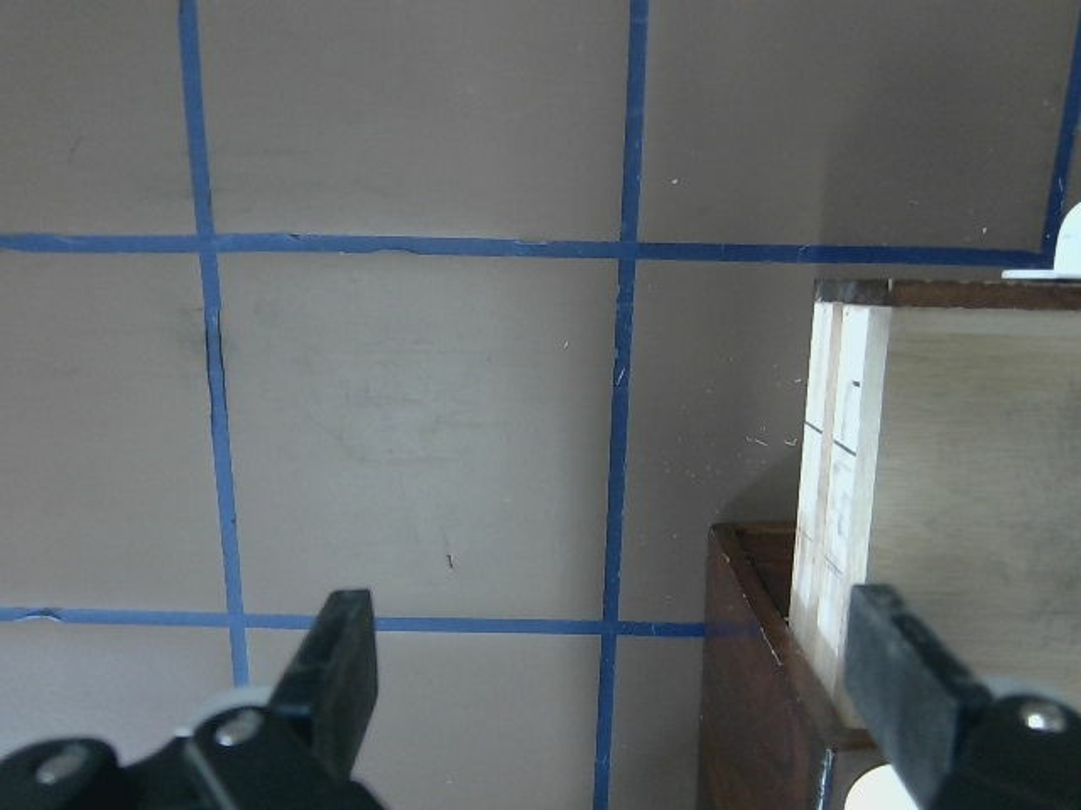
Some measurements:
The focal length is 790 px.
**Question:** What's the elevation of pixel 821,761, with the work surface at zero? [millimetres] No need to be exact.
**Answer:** Its height is 209 millimeters.

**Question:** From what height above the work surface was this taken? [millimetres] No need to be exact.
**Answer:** It's 454 millimeters up.

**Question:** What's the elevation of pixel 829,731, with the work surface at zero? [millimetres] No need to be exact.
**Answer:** Its height is 202 millimeters.

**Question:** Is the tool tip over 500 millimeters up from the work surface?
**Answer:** no

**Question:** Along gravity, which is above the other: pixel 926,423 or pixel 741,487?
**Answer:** It's pixel 926,423.

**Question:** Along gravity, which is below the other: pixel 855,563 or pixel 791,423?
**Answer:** Pixel 791,423 is lower.

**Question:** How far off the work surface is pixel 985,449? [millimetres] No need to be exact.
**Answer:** It's 141 millimeters up.

